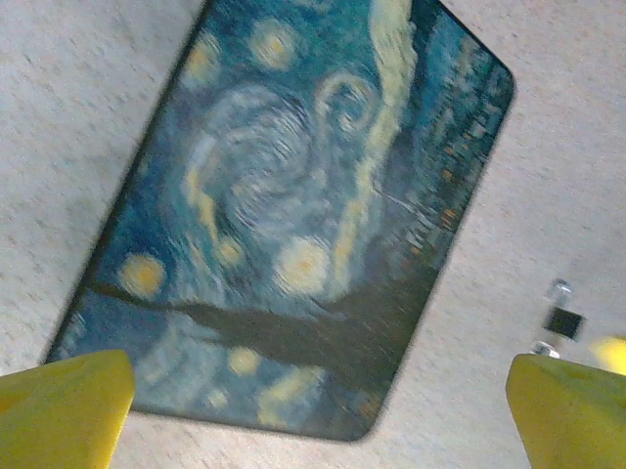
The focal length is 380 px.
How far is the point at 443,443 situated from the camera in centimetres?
38.8

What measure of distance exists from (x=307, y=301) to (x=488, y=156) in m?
0.142

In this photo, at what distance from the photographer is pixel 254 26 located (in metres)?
0.159

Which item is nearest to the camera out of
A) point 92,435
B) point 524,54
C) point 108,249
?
point 92,435

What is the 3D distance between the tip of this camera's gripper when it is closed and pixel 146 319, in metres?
0.098

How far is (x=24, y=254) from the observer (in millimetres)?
209

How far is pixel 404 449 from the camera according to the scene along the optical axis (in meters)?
0.364

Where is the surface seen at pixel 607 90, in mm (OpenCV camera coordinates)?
(323, -157, 412)

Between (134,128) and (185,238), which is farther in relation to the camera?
(134,128)

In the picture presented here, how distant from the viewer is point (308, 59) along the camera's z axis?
172 millimetres

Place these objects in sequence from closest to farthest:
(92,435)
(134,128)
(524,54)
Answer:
(92,435) < (134,128) < (524,54)

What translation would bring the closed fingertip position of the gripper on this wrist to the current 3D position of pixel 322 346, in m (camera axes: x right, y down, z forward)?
(0.004, 0.025, 0.108)

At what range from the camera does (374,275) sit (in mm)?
208

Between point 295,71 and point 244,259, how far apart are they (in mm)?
88

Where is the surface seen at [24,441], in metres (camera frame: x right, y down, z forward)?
(-0.047, 0.034, 0.062)

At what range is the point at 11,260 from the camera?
206mm

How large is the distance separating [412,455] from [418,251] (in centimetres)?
26.0

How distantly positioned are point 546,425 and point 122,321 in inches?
5.87

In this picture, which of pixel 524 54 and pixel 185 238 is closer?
pixel 185 238

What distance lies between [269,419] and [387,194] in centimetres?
13.2

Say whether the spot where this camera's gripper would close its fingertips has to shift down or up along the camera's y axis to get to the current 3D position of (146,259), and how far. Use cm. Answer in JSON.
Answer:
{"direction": "up", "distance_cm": 2.4}

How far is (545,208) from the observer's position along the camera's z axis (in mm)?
398

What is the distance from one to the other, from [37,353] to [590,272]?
550 millimetres

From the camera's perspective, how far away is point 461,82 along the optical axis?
0.213 m

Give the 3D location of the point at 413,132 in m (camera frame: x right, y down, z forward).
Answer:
(0.054, -0.055, 0.204)

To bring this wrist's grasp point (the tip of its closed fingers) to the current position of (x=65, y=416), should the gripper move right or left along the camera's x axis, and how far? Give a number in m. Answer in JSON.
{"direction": "left", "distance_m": 0.048}
